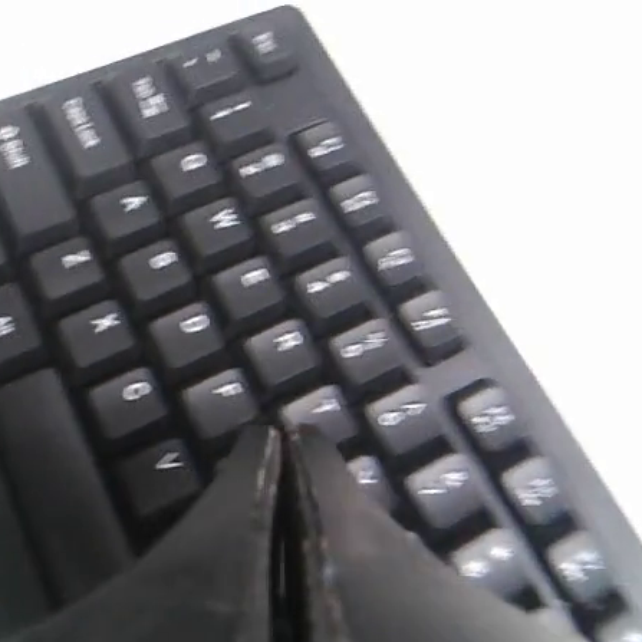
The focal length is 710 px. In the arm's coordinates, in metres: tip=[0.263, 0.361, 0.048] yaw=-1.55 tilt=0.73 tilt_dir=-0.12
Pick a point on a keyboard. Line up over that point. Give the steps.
Keyboard: at (147, 254)
Where the gripper would land: (252, 529)
Error right in the picture: about -0.028 m
Error up in the picture: about 0.065 m
Picture right, in the arm's axes = (cos(yaw), sin(yaw)) = (cos(-1.55), sin(-1.55)) = (0.021, -1.000)
Picture up, in the arm's axes = (-sin(yaw), cos(yaw)) = (1.000, 0.021)
Move = error right * picture right + error up * picture up = -0.028 * (0.021, -1.000) + 0.065 * (1.000, 0.021) = (0.064, 0.029) m
Target = tip + move = (0.263, 0.361) + (0.064, 0.029) = (0.327, 0.390) m
Length of the move = sqrt(0.064^2 + 0.029^2) = 0.070 m
Lined up before the move (within 0.02 m)? 0.070 >= 0.02, so no
